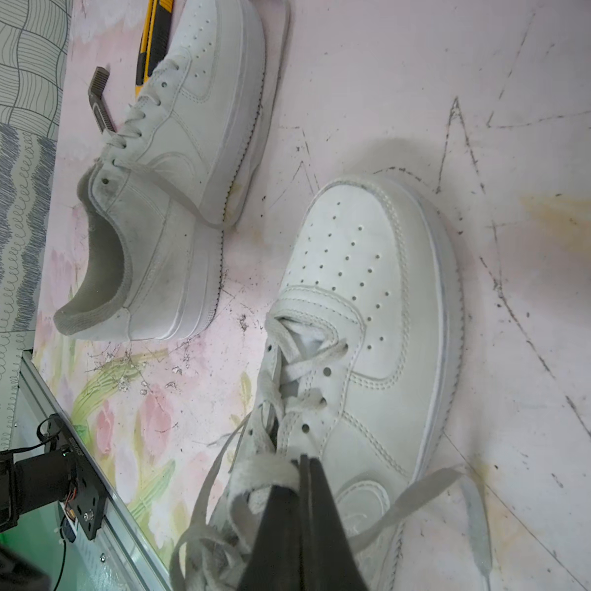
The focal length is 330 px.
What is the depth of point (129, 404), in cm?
40.3
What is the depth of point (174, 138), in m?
0.242
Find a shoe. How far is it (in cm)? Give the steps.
Position in the image: (153, 187)
Edges: (100, 155), (231, 183)
Apparent span = √((231 - 100)² + (183 - 155)²) = 134 px
True span ≈ 9.9 cm
Distance from the camera = focal length × true span / apparent span = 330 × 9.9 / 134 = 24.4 cm
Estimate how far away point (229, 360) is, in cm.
29.7
